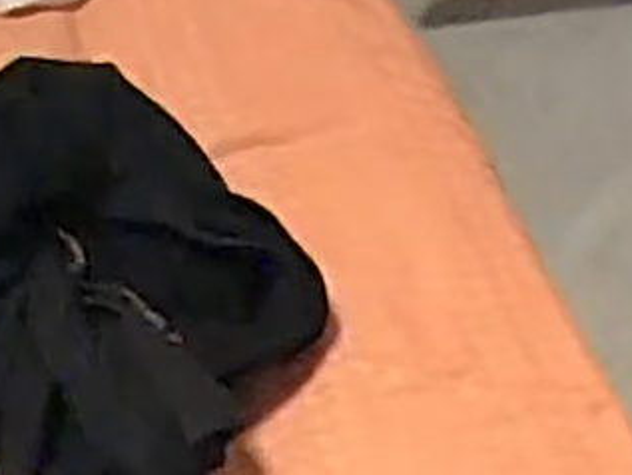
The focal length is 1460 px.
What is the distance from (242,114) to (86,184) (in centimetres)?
16.0

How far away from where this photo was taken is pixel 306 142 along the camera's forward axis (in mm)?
839

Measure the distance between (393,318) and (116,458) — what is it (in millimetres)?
178

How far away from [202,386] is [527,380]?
163 mm

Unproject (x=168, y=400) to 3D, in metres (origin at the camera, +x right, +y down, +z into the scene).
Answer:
(-0.066, 0.073, 0.656)

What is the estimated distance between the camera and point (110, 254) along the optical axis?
2.281ft

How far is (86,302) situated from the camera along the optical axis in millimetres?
673

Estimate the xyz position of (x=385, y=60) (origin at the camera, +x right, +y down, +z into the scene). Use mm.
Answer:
(41, -106, 904)

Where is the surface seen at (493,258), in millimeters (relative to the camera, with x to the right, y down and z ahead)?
(92, 11, 781)

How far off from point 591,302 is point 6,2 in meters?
0.676

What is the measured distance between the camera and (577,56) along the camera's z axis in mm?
1748

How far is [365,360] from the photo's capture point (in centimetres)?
72.7

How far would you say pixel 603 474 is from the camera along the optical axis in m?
0.681

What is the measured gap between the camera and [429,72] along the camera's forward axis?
35.92 inches

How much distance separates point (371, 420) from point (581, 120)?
103.8 centimetres

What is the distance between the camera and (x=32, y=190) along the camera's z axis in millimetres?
698

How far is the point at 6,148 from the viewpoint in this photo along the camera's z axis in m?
0.722

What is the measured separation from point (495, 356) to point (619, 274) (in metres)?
0.703
